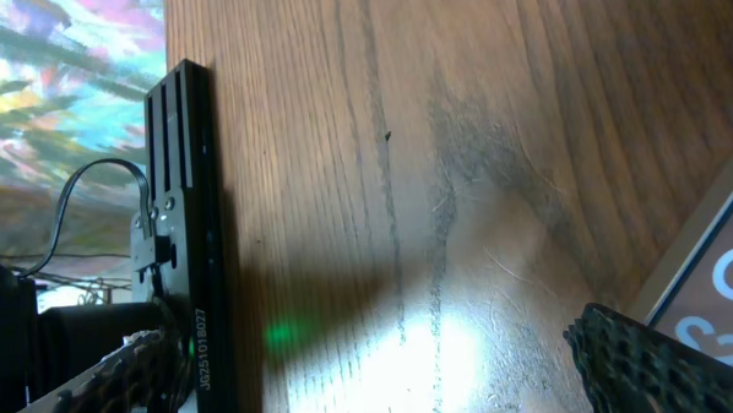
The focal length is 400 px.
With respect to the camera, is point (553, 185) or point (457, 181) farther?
point (457, 181)

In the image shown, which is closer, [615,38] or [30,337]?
[615,38]

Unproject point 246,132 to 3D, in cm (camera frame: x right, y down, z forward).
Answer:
(-8.0, -4.9, 26.5)

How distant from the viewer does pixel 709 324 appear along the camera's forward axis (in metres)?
0.120

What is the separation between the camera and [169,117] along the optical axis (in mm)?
289

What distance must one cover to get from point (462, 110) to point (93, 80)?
2.934 ft

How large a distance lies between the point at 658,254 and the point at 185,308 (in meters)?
0.227

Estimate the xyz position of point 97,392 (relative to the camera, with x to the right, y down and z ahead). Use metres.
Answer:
(-0.048, 0.033, 0.069)

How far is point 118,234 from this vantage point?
155.2cm

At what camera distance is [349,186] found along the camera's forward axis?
0.680 ft

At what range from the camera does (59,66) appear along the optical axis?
75.3cm

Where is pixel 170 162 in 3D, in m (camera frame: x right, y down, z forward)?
(-0.138, -0.031, 0.277)

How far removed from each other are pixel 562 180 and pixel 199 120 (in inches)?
9.54

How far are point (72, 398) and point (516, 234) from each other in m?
0.142

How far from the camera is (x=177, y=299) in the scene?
23.3 centimetres

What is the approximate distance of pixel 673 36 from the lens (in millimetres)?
135

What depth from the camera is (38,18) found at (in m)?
0.653

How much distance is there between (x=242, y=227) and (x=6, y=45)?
30.33 inches

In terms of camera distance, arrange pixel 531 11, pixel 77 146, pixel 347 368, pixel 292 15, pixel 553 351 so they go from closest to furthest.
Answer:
pixel 553 351 < pixel 531 11 < pixel 347 368 < pixel 292 15 < pixel 77 146

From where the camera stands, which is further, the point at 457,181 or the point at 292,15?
the point at 292,15

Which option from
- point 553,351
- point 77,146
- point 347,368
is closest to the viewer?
point 553,351

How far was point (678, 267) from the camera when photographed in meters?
0.125

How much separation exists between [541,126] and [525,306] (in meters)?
0.070
